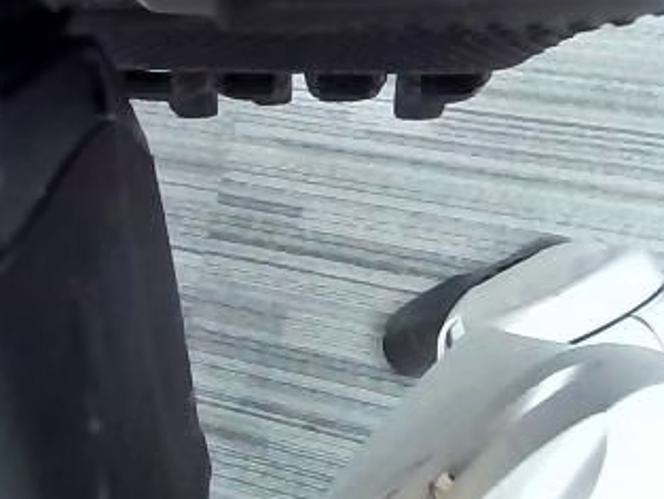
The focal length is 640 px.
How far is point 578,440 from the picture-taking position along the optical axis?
0.260 ft

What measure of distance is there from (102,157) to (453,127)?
585 millimetres

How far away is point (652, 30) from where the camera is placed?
1.991ft

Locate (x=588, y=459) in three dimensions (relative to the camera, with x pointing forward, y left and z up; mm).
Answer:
(77, -28, -23)

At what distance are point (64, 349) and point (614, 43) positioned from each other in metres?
0.65

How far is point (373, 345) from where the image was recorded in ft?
1.98

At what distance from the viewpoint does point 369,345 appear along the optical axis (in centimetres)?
60.3

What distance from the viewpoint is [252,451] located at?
60.2cm

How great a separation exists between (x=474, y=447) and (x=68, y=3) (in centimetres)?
13.3

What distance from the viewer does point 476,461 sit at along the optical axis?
14.6cm

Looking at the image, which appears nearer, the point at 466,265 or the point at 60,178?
the point at 60,178

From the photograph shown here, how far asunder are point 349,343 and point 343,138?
0.20 meters

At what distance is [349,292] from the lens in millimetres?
611

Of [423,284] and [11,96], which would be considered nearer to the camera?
[11,96]

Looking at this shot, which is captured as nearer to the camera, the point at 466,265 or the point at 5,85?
the point at 5,85

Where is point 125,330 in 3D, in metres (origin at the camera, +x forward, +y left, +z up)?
(0.061, 0.020, -0.008)

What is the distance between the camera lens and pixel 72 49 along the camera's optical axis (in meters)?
0.06

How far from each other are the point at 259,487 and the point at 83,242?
0.59 m

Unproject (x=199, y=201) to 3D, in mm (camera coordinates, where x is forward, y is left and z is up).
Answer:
(641, 136, 48)

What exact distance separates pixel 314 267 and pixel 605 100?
0.30 m

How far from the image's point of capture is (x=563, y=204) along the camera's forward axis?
1.959 ft
